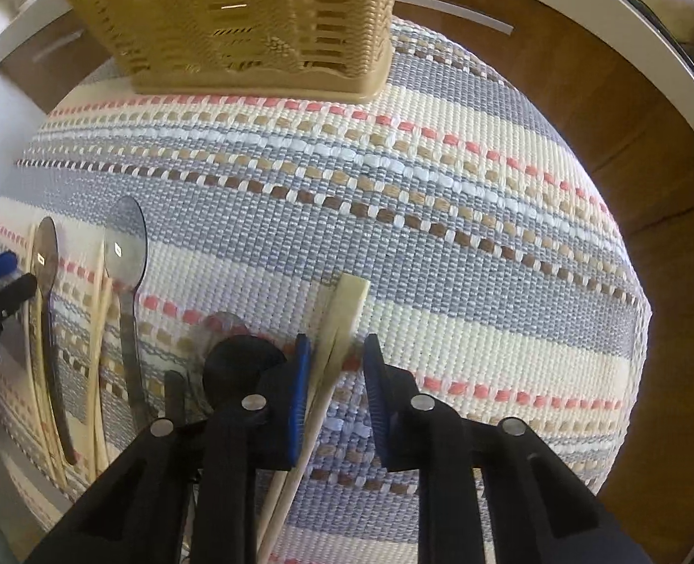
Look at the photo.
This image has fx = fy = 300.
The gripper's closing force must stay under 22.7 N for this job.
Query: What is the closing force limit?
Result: The closing force must stay under 22.7 N.
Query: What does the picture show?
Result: A robot gripper is over a striped woven mat with chopsticks and spoons on it, near a tan basket.
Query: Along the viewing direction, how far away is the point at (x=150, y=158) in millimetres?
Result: 137 mm
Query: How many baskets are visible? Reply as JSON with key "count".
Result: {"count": 1}
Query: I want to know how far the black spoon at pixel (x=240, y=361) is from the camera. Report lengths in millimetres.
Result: 121 mm
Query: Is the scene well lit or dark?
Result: Well lit
